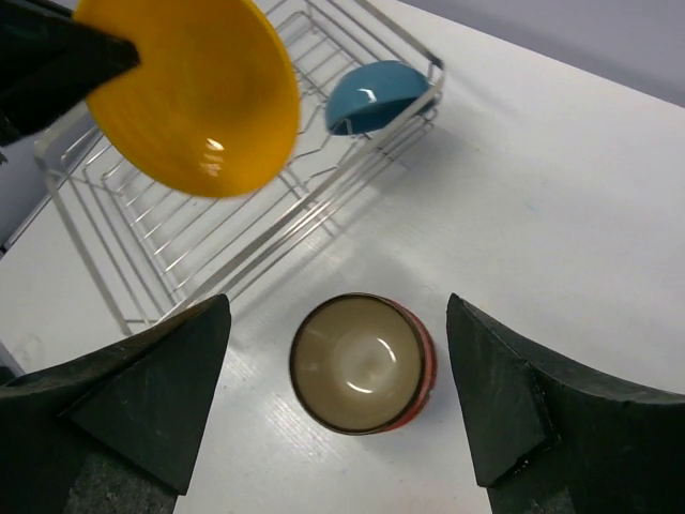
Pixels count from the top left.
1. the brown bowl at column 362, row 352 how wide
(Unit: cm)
12.1
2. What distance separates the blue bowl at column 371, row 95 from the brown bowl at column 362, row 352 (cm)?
23.6
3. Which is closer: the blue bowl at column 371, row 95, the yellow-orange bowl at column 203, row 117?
yellow-orange bowl
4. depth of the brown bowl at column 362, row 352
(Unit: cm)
38.9
